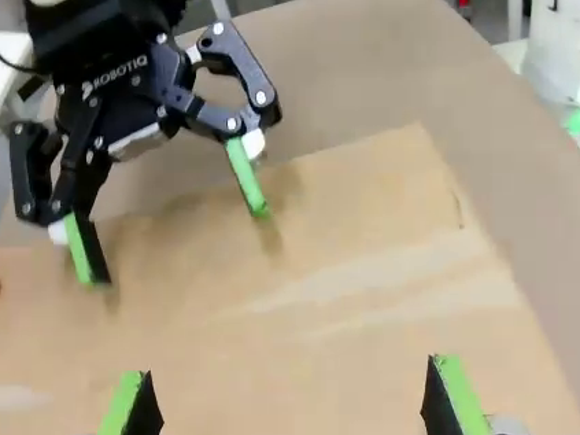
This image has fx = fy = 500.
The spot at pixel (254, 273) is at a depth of 10in.
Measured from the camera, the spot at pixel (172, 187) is 19in away.
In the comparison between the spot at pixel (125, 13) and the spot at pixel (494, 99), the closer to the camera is the spot at pixel (125, 13).
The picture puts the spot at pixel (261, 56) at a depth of 24in.
